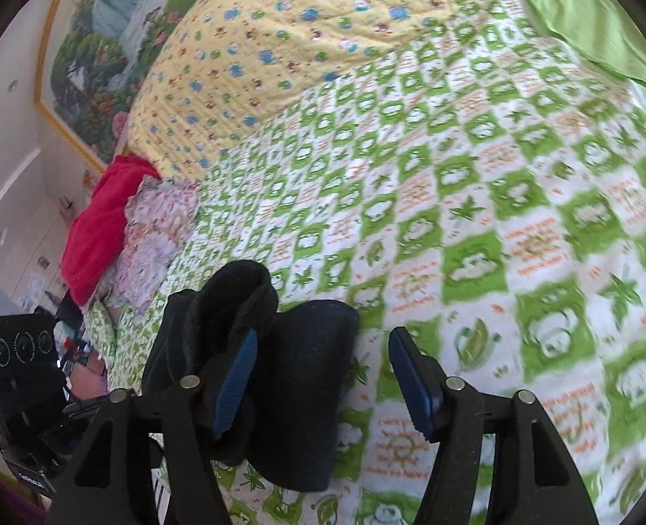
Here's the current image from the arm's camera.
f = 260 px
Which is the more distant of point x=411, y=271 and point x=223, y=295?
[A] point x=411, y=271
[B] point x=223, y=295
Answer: A
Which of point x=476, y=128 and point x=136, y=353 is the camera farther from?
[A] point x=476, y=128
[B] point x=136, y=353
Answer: B
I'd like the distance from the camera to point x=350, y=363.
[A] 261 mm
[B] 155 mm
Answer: B
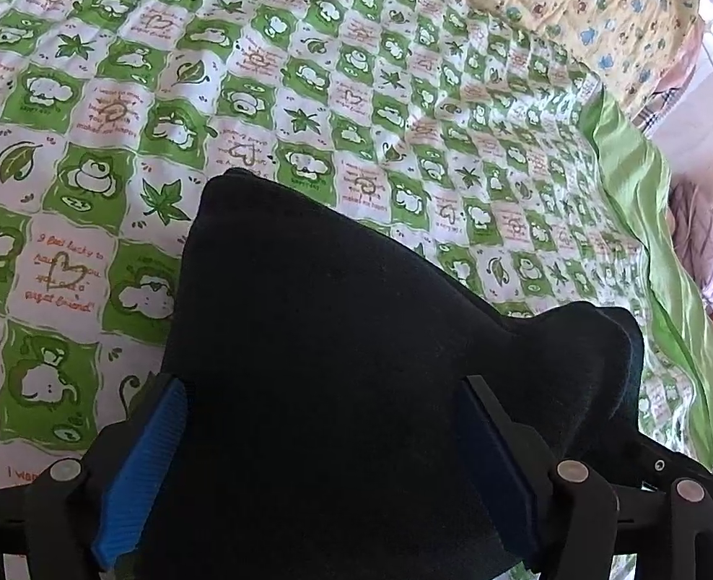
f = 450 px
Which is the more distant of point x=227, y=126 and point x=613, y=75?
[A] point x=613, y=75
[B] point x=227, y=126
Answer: A
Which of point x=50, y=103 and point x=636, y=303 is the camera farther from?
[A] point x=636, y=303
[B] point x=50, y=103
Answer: A
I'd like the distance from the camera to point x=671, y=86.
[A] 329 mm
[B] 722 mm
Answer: B
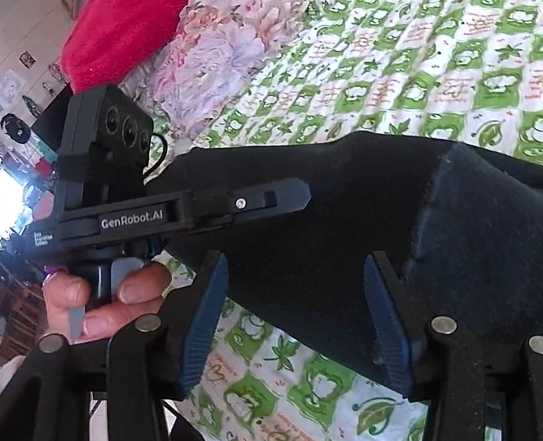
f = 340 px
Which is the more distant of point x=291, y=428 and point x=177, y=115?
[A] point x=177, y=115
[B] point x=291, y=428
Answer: A
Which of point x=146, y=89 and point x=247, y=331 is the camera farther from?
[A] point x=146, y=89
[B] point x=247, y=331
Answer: A
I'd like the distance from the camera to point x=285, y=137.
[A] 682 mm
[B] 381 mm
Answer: B
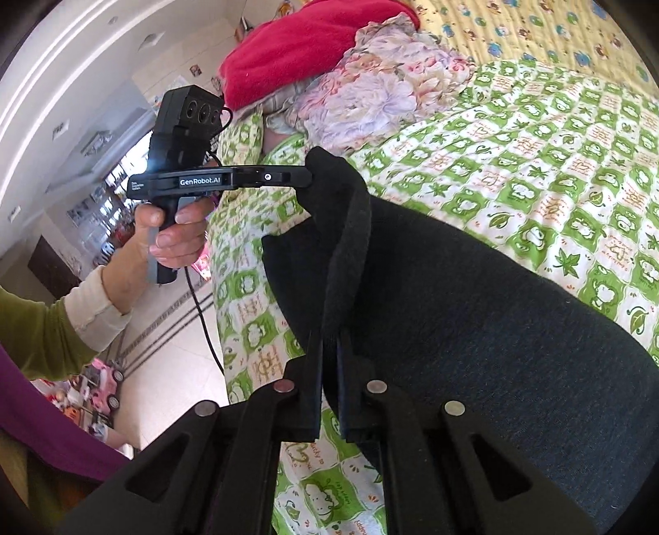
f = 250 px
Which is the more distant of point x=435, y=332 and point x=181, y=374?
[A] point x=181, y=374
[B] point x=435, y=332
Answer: A
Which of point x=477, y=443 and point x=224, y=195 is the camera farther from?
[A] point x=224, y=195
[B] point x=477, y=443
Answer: A
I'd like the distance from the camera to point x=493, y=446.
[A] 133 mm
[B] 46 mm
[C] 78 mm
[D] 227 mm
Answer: B
